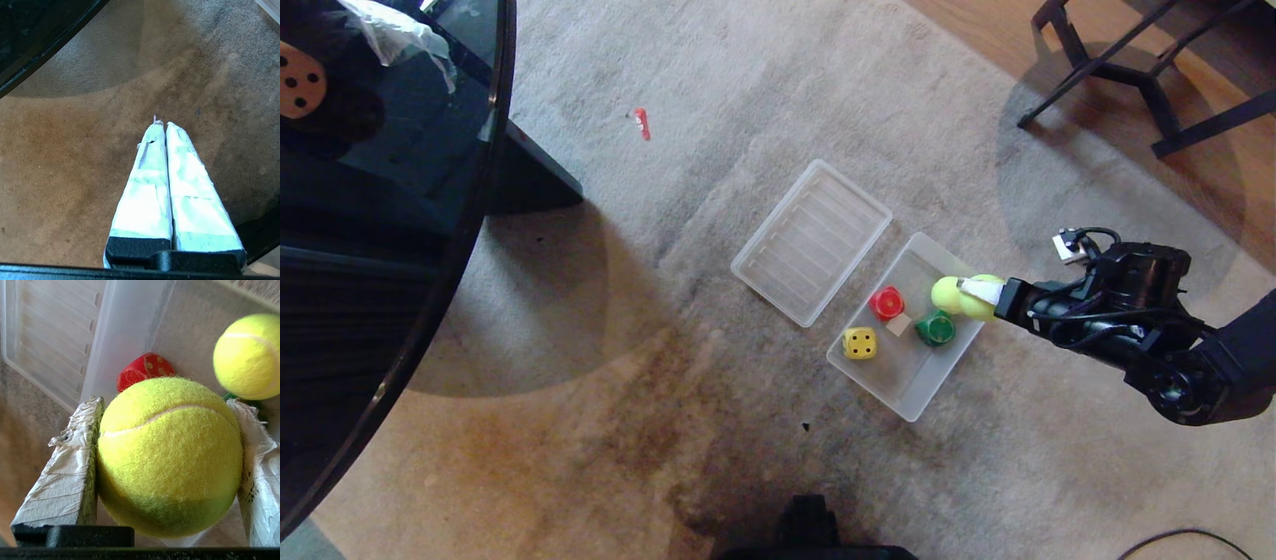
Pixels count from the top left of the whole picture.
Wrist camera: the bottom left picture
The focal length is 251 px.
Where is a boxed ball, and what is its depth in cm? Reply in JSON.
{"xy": [259, 356], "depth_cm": 18.5}
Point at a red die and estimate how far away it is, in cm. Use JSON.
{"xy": [144, 369], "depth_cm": 25.6}
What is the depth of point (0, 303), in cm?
42.5
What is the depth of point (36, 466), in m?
0.585
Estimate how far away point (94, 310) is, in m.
0.324
